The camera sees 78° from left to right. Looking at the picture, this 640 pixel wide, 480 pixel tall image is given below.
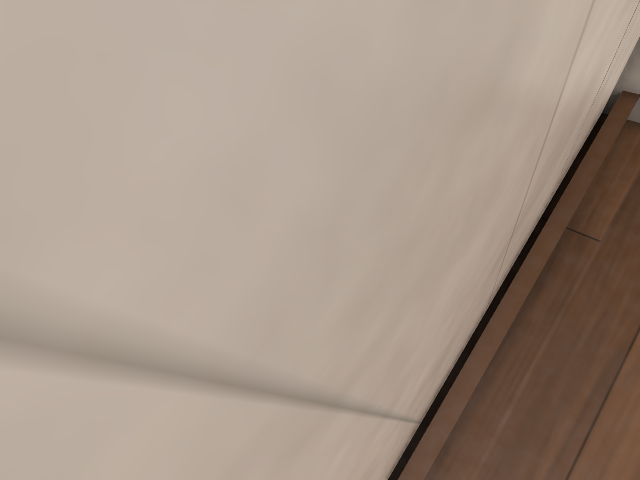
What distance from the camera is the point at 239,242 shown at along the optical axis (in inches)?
3.07

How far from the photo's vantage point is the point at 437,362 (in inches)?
21.30

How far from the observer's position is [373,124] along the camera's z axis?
99mm

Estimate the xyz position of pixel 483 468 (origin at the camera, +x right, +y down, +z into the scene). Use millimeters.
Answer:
(343, 479, 826)

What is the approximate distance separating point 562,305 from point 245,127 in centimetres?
103.8

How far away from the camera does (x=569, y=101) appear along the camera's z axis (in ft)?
1.303

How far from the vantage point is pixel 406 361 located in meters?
0.317

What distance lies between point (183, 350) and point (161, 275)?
21 millimetres

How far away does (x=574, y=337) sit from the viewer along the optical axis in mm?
879

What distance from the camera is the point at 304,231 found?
0.096 m

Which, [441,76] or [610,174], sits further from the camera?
[610,174]

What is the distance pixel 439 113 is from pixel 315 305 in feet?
0.248

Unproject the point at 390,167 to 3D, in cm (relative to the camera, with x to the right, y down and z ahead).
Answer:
(2.1, -2.2, 12.0)

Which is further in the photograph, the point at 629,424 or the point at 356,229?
the point at 629,424

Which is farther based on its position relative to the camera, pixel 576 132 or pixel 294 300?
pixel 576 132

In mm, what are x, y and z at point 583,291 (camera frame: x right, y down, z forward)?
(611, 119, 913)

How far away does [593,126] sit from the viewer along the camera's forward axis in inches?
41.75

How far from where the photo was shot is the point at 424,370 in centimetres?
45.5

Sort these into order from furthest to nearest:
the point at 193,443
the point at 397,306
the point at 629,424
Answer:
the point at 629,424
the point at 397,306
the point at 193,443

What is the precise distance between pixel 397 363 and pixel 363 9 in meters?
0.256

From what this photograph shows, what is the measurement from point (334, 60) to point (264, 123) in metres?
0.020

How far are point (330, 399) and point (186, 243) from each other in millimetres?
143

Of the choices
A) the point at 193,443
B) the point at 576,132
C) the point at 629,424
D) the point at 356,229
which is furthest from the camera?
the point at 629,424
